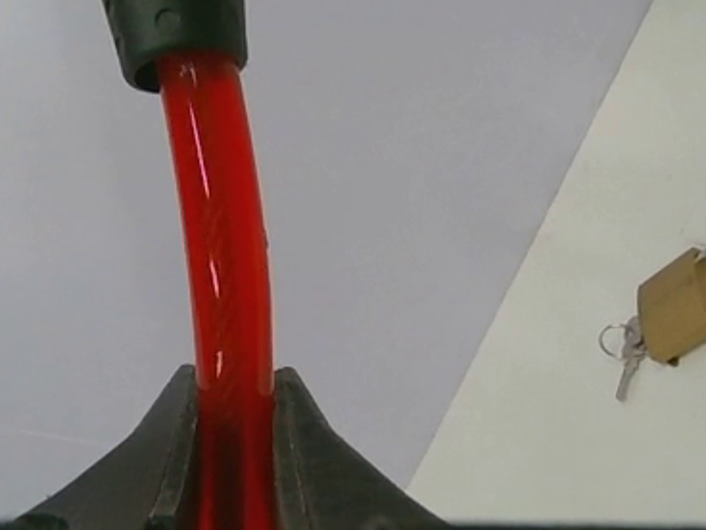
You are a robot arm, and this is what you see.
What distance separates the point at column 434, row 106 from the camera? I need it in centimeters.
Roughly 61.8cm.

Which is more close to camera, the point at column 549, row 242 or the point at column 651, row 187?
The point at column 651, row 187.

What's the straight distance from the point at column 346, row 315 over to the point at column 259, row 45? I need it in centimeters.
Roughly 23.4cm.

Distance from camera to the point at column 470, row 231: does it exceed 50cm?
Yes.

From this vantage point, how far off is the point at column 22, row 216? I need it in centimeters.
Roughly 56.3cm.

